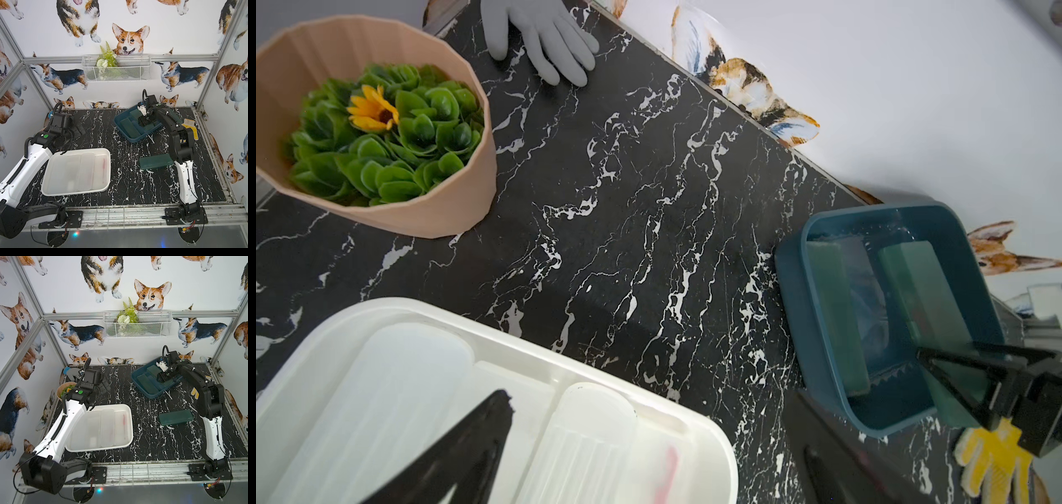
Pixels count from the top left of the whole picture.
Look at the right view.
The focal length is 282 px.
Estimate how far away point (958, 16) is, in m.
0.309
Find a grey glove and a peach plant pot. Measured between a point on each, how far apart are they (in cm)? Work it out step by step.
Grey glove: pixel (543, 39), depth ≈ 35.4 cm
Peach plant pot: pixel (387, 131), depth ≈ 18.3 cm
Offset in the image plane ≈ 17.7 cm
Depth offset = 35.4 - 18.3 = 17.1 cm
Distance = sqrt(offset in the image plane^2 + depth offset^2) = sqrt(17.7^2 + 17.1^2) = 24.6 cm
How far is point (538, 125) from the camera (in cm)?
34.8
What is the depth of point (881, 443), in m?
0.396
